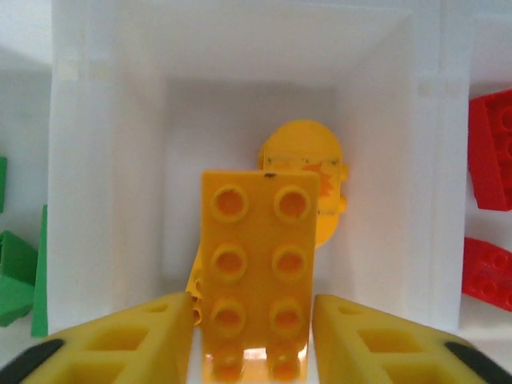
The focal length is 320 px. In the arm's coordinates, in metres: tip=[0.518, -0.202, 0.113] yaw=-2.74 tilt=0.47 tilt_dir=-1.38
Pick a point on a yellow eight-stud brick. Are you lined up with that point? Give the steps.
Yellow eight-stud brick: pixel (256, 273)
Spot straight below the gripper: (253, 309)
Error right in the image ≈ -0.001 m
Error up in the image ≈ 0.013 m
Image right, in the arm's axes = (cos(yaw), sin(yaw)) = (cos(-2.74), sin(-2.74)) = (-0.920, -0.391)
Image up, in the arm's axes = (-sin(yaw), cos(yaw)) = (0.391, -0.920)
Move = error right × image right + error up × image up = -0.001 × (-0.920, -0.391) + 0.013 × (0.391, -0.920) = (0.006, -0.012) m
Goal = tip + move = (0.518, -0.202) + (0.006, -0.012) = (0.524, -0.214) m
Distance to move = √(0.006² + (-0.012)²) = 0.013 m
Lined up (within 0.02 m)? 0.013 < 0.02, so yes
